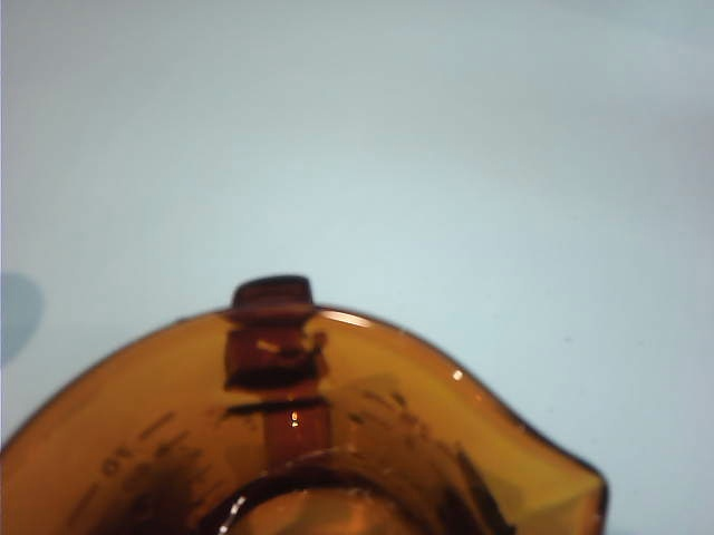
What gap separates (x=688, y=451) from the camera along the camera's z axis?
0.126 m

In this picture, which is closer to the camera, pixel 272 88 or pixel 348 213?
pixel 348 213

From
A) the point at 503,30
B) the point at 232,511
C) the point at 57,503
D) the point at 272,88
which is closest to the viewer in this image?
the point at 57,503

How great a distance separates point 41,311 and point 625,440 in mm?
177

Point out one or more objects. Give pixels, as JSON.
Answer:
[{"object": "cup", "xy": [300, 447]}]

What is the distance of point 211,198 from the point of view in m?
0.195

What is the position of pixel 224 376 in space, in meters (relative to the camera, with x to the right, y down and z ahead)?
(-0.020, 0.016, 0.075)

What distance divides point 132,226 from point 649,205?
18.6cm

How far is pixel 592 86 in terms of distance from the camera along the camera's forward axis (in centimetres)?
22.6

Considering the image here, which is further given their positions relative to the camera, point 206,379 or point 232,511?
point 232,511

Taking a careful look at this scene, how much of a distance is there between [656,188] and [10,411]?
22.0 cm

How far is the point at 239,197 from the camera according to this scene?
0.194 meters

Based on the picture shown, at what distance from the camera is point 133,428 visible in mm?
71

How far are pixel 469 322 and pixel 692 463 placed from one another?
2.54 inches

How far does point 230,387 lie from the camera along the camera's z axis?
75mm

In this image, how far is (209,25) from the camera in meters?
0.286

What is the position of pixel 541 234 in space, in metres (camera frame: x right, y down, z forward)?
(0.061, -0.011, 0.173)

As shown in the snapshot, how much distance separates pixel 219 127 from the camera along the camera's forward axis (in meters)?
0.223
